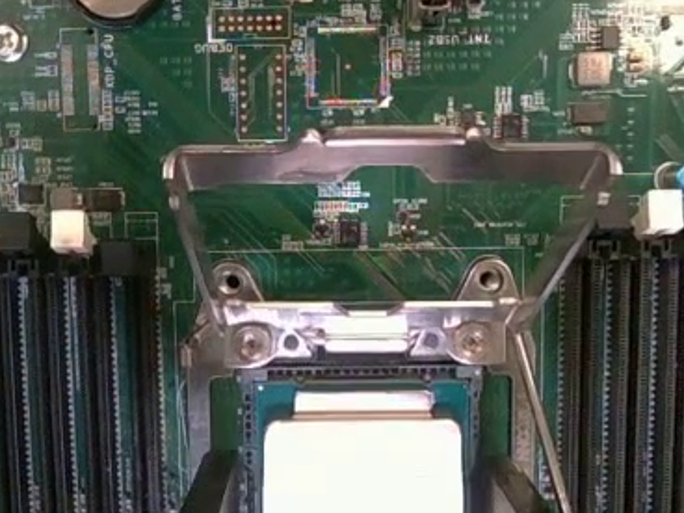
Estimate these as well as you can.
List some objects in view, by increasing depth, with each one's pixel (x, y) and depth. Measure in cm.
- silver screw: [471, 339], 15.3 cm
- silver screw: [251, 342], 15.4 cm
- black RAM slot: [573, 318], 15.5 cm

